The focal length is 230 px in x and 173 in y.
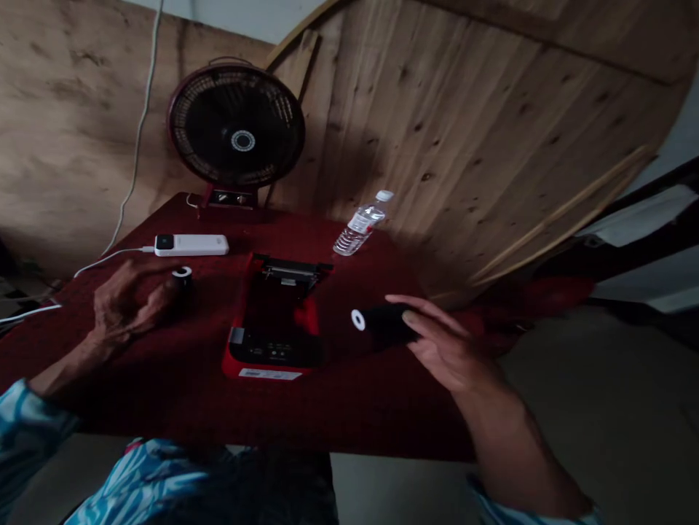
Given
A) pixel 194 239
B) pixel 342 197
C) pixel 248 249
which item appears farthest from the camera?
pixel 342 197

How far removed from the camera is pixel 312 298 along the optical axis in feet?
1.226

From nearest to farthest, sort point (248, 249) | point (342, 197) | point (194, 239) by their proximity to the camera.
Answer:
point (194, 239)
point (248, 249)
point (342, 197)

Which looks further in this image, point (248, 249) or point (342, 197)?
point (342, 197)

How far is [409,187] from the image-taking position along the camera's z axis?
0.981 meters

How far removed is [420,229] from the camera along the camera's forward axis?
115.1 centimetres

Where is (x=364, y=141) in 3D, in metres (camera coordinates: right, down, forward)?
(0.038, -0.510, 0.788)

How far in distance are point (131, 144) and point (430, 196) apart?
1.088 metres

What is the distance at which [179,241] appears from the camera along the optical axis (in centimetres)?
41.0

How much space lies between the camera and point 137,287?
173 mm

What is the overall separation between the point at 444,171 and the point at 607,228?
4.009 ft

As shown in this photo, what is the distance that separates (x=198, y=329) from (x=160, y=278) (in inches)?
6.83

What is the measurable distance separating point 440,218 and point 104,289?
3.858ft

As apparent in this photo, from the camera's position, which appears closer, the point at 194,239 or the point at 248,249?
the point at 194,239

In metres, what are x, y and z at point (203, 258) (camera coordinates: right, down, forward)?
(-0.310, -0.011, 0.437)

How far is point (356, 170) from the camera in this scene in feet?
2.801

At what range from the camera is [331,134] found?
73.5 centimetres

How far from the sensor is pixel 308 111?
2.216ft

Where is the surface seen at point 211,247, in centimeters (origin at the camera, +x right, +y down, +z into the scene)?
(-29.1, -4.3, 43.9)

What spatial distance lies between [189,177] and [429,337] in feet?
3.055

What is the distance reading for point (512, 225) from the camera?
131.7 centimetres

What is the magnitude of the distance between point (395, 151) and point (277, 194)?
1.422 feet
